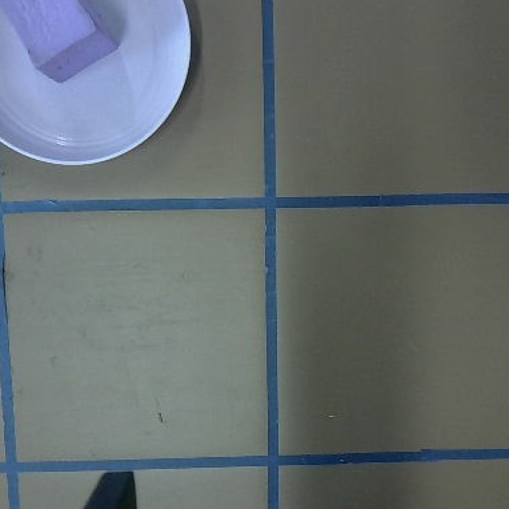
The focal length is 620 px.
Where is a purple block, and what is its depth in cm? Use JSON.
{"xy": [47, 7], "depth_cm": 46.4}
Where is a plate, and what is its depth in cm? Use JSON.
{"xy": [88, 119], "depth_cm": 53.1}
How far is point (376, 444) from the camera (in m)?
0.574
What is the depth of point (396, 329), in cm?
56.3
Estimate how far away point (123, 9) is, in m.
0.523
